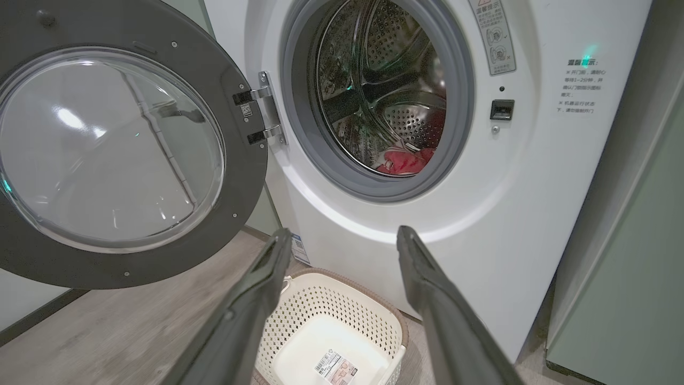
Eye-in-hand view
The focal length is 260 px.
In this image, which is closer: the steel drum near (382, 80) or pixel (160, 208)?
pixel (160, 208)
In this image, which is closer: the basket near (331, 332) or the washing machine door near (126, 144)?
the washing machine door
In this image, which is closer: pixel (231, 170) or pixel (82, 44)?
pixel (82, 44)
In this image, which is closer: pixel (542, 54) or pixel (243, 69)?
pixel (542, 54)
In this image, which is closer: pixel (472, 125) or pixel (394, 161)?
pixel (472, 125)
